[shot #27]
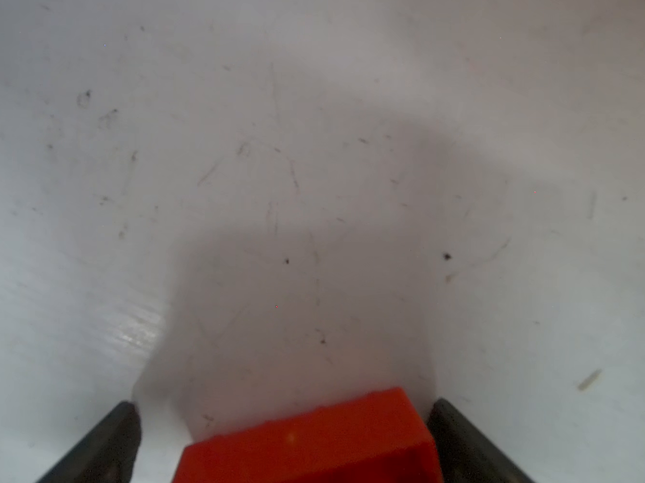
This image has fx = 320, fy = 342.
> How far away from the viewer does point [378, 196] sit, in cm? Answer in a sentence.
The depth is 9.0 cm.
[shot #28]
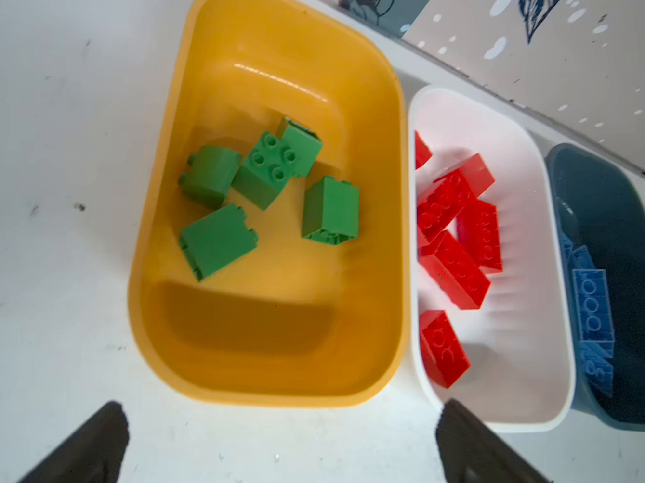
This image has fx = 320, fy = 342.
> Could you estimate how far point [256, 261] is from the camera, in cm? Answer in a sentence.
It's about 23.8 cm away.
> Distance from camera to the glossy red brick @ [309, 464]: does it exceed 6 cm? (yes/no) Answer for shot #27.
Yes
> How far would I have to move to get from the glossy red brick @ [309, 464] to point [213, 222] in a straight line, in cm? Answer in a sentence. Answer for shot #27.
The distance is about 6.1 cm.
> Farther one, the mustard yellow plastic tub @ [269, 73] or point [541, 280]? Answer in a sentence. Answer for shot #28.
Point [541, 280] lies farther out.
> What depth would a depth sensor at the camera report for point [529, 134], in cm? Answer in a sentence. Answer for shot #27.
I'd estimate 9.2 cm.
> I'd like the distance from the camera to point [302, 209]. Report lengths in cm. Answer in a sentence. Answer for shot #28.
The camera is 26.5 cm from point [302, 209].
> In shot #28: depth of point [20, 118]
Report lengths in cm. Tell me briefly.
Somewhere near 18.1 cm.
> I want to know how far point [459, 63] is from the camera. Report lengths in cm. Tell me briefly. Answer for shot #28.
44.5 cm or so.
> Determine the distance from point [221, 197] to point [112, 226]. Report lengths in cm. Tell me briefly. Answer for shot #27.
Estimated: 3.1 cm.
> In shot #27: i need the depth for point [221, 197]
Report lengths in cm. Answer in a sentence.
Its depth is about 8.5 cm.
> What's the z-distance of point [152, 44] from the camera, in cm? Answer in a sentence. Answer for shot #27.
That's 7.6 cm.
